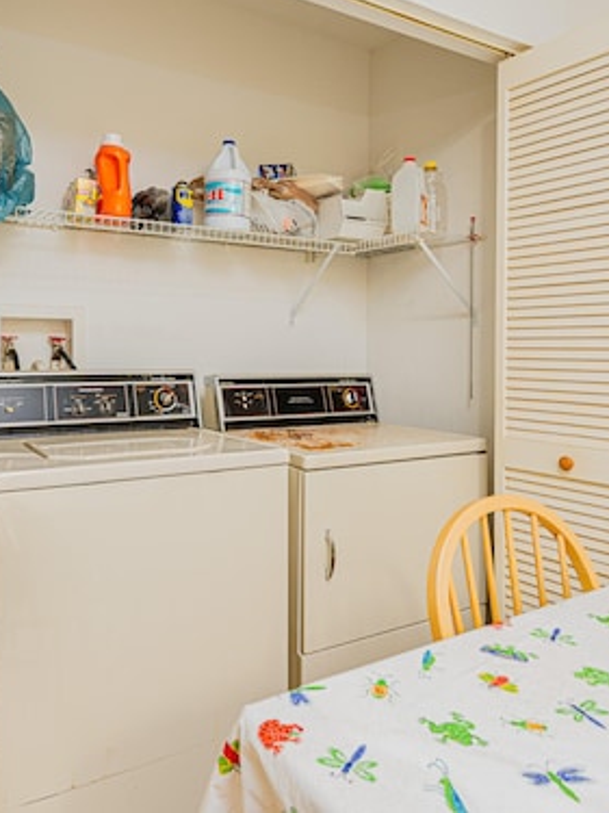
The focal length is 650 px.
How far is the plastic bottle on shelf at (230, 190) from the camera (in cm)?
228.1
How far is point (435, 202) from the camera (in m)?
2.521
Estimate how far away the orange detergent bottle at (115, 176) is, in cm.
215.6
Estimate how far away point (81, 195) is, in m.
2.119
